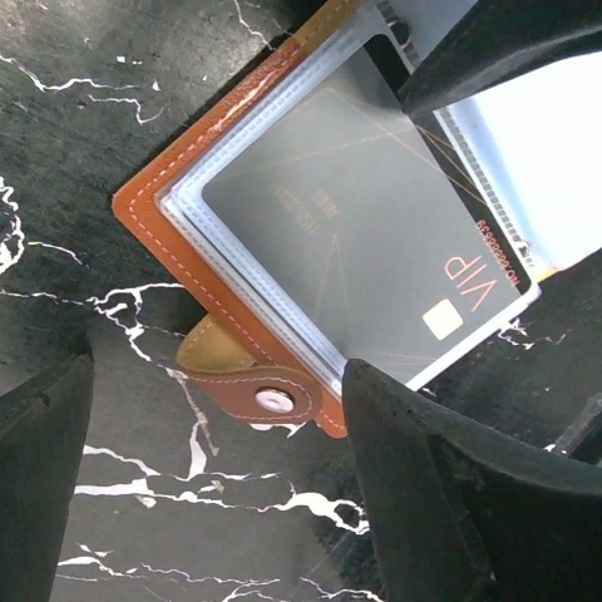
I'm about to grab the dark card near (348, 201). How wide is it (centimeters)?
~5cm
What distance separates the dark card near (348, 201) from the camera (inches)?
~5in
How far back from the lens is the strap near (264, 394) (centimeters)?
~13cm
